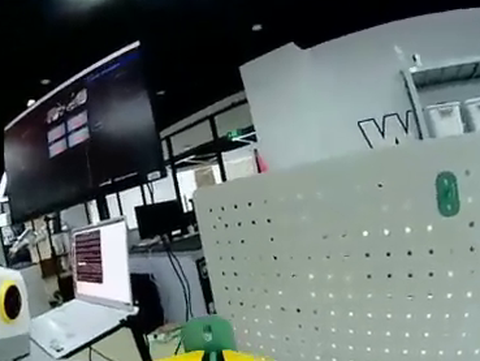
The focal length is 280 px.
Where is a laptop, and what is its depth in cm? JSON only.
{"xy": [65, 329], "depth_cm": 61.7}
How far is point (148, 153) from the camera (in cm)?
56.9
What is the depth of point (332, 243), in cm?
30.6
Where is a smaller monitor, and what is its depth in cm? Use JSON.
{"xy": [160, 218], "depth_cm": 284.6}
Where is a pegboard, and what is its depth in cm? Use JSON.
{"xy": [394, 306], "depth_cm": 25.8}
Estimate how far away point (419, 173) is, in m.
0.22
